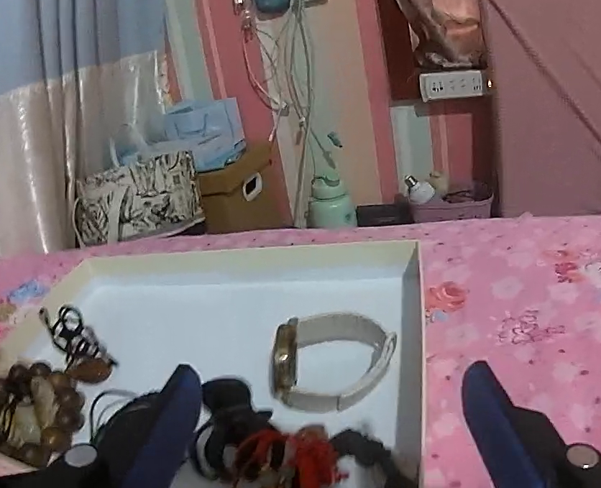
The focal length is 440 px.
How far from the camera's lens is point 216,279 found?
39.4cm

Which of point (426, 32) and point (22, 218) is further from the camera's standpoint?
point (426, 32)

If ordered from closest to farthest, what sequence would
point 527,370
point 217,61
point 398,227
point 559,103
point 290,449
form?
point 290,449 → point 527,370 → point 398,227 → point 559,103 → point 217,61

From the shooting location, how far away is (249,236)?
467 millimetres

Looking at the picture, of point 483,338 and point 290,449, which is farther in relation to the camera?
point 483,338

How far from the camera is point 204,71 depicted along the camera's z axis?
42.32 inches

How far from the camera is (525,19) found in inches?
30.02

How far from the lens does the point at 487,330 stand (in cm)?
27.3

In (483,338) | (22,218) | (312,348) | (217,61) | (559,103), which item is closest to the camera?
(483,338)

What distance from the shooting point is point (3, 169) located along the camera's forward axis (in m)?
0.597

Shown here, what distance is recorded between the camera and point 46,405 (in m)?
0.251

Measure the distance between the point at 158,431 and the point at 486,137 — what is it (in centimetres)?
107.2

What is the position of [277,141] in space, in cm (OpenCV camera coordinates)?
(-6.1, -26.3, 111.7)

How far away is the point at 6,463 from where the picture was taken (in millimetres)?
197

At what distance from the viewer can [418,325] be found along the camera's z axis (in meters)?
0.264

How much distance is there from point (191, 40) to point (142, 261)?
844mm

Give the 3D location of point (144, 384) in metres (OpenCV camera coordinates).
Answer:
(-0.112, 0.099, 0.291)

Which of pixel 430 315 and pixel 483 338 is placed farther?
pixel 430 315

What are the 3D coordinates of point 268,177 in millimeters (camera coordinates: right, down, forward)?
(-81, -169, 1112)

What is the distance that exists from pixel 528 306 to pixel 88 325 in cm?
36.8

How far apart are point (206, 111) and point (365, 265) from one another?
0.832m

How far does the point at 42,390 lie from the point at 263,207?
0.853 meters

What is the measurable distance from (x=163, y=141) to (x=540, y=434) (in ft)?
3.732
